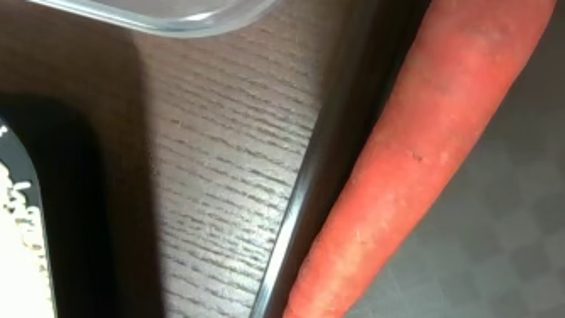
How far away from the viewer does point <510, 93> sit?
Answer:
About 16.0 centimetres from the camera.
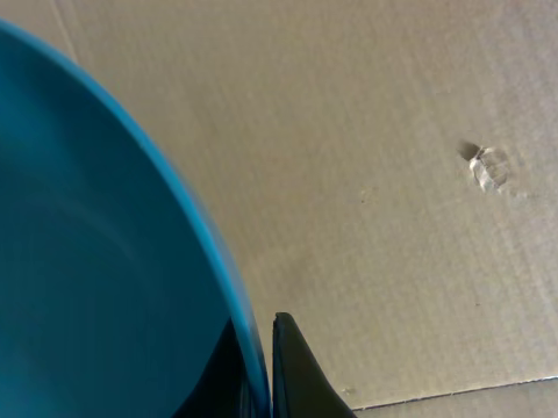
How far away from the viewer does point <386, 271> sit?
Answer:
About 19.9 centimetres from the camera.
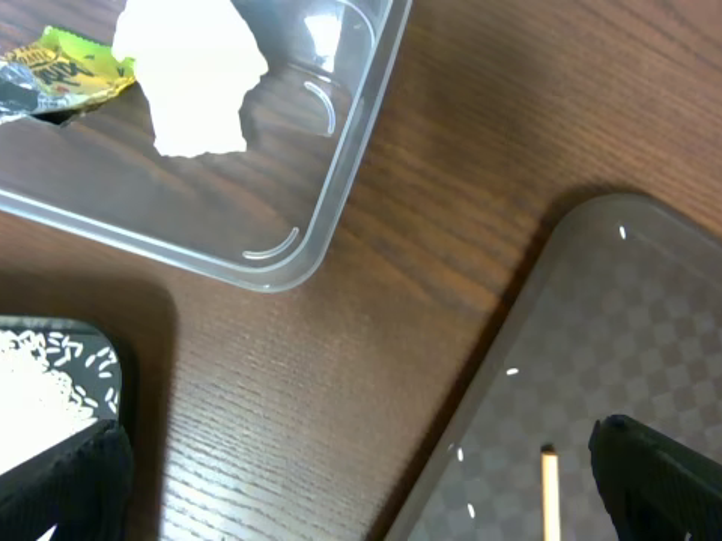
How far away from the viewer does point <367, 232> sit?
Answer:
About 26.2 centimetres from the camera.
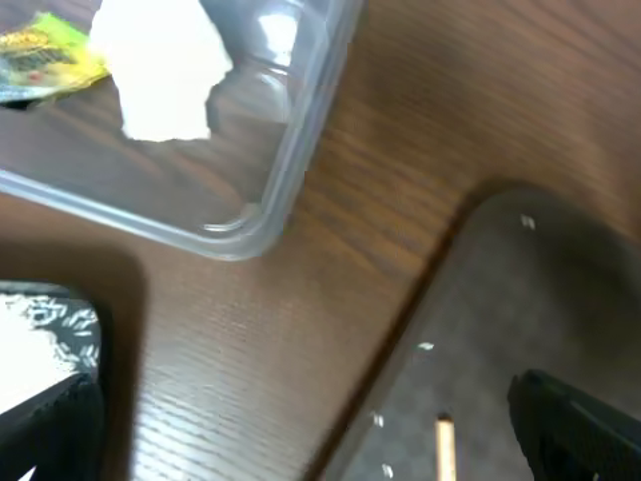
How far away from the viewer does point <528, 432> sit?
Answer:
About 8.9 centimetres from the camera.
